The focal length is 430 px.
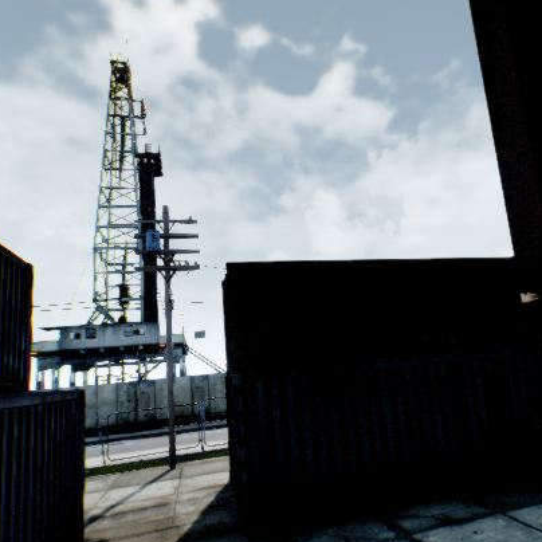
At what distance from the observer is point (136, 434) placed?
29.3 m

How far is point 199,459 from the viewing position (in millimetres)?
17051

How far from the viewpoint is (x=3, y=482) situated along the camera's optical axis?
5446mm

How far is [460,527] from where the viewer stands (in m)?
6.84

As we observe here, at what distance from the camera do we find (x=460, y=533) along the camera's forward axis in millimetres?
6632

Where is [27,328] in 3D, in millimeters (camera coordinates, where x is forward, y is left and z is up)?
(10596, 5371, -1332)

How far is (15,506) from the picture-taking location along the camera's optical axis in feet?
18.8

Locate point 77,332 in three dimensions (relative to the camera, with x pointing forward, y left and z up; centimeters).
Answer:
(3551, 1452, -484)

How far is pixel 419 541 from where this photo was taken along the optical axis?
6.59m

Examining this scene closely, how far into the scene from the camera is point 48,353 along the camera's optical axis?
3485 cm

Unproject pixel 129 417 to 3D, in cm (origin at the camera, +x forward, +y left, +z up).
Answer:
(3121, 953, -1031)

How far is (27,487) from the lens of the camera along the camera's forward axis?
20.3ft

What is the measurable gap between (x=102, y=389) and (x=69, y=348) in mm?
5700
